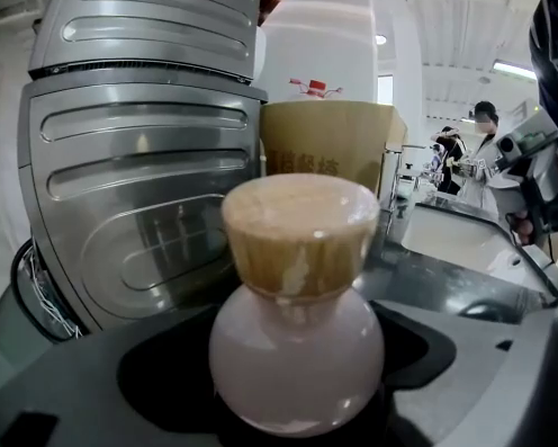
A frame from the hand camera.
Is there a cardboard box in this image?

Yes

Is the surface at [392, 153] nearer the camera than the surface at [403, 293] is?

No

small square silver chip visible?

No

